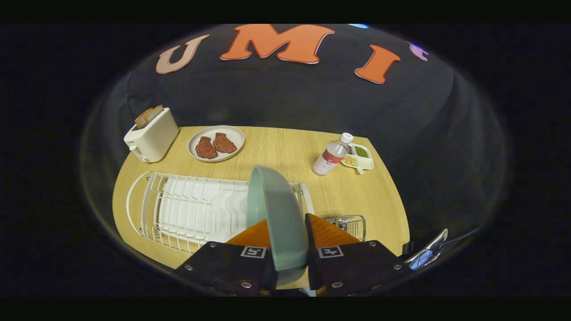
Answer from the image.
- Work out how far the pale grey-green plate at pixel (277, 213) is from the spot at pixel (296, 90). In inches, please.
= 21.5
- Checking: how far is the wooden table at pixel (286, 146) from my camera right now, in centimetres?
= 51.7
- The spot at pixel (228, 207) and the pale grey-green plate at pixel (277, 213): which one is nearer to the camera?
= pale grey-green plate at pixel (277, 213)
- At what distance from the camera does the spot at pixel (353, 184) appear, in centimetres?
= 47.3
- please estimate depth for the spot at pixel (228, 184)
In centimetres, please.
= 38.1
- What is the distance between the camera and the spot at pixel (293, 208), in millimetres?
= 105
